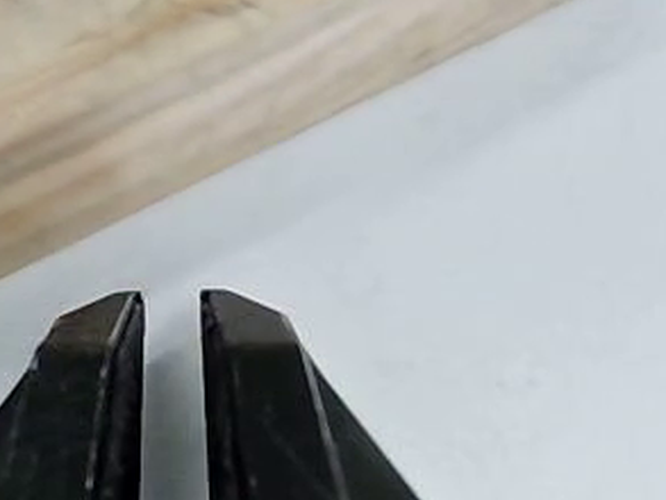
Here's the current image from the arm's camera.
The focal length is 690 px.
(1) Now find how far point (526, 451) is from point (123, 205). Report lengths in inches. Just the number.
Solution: 2.7
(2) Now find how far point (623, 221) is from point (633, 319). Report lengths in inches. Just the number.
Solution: 0.6
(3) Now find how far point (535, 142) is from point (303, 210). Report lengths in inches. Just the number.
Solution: 1.5
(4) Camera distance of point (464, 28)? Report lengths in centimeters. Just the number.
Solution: 12.4
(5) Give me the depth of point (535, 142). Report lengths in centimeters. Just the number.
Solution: 12.1
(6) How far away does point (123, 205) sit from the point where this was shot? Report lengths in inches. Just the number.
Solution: 4.3
